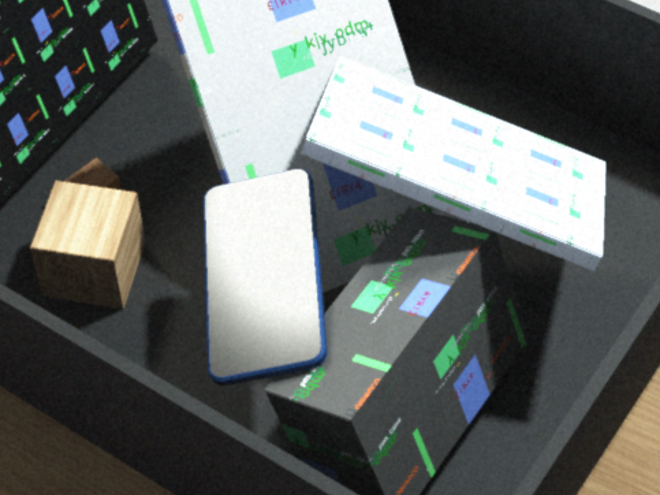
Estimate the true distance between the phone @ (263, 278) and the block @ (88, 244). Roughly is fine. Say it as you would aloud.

one hundred thirty-three millimetres

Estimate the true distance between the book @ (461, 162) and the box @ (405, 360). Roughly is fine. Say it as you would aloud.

one hundred thirty-four millimetres

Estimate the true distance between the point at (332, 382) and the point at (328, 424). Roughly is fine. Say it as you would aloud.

twenty-four millimetres

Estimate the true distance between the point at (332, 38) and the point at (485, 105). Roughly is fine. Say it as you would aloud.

one hundred sixty-one millimetres

